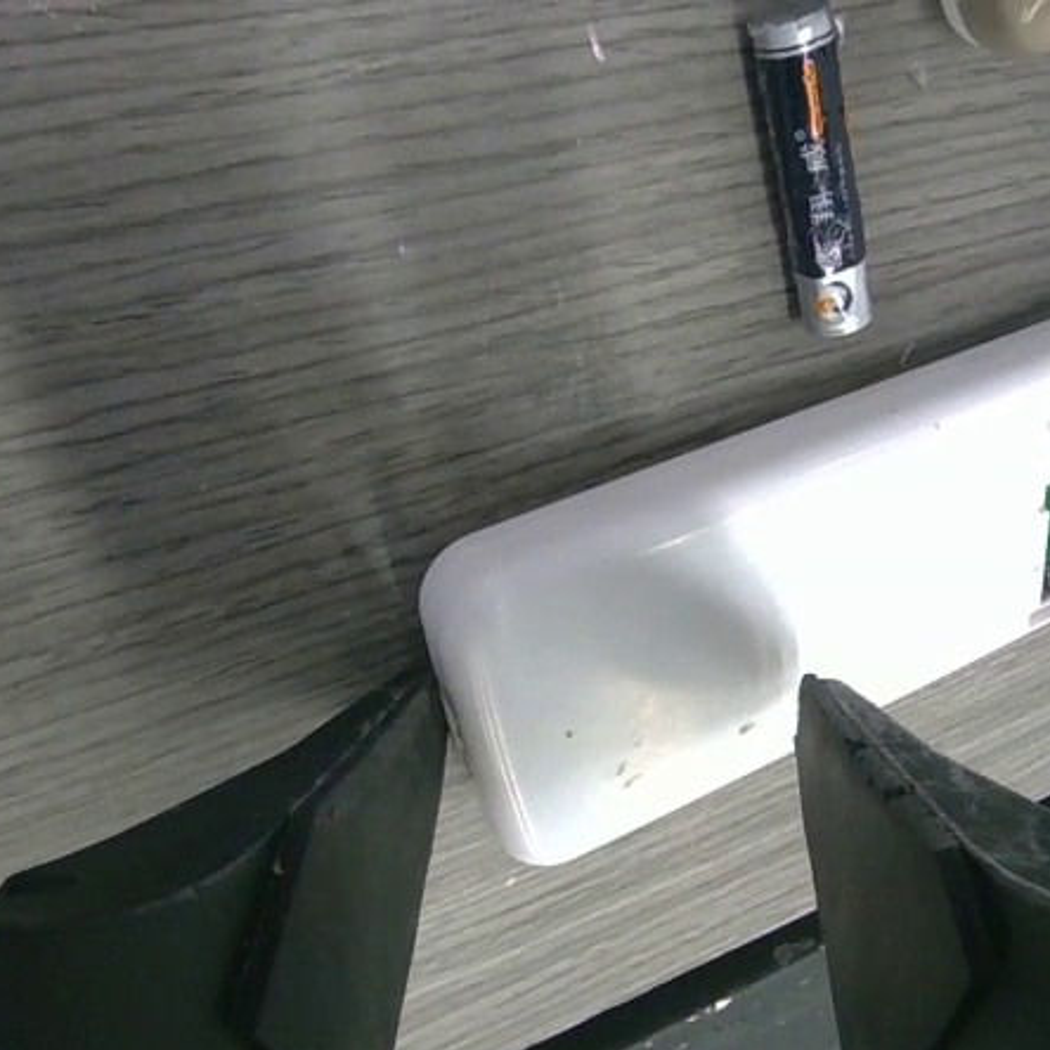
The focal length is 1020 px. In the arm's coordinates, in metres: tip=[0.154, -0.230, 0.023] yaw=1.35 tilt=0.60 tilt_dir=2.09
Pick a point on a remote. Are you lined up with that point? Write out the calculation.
Remote: pixel (696, 616)
Where the gripper would land if lowered vertically: (612, 696)
Gap right in the picture ~ 0.011 m
Gap up in the picture ~ 0.013 m
Picture right, in the arm's axes = (cos(yaw), sin(yaw)) = (cos(1.35), sin(1.35)) = (0.219, 0.976)
Picture up, in the arm's axes = (-sin(yaw), cos(yaw)) = (-0.976, 0.219)
Move = gap right * picture right + gap up * picture up = 0.011 * (0.219, 0.976) + 0.013 * (-0.976, 0.219) = (-0.010, 0.014) m
New position = tip + move = (0.154, -0.230) + (-0.010, 0.014) = (0.144, -0.216) m
Distance to move = sqrt((-0.010)**2 + 0.014**2) = 0.017 m
Lined up (within 0.02 m)? 0.017 < 0.02, so yes
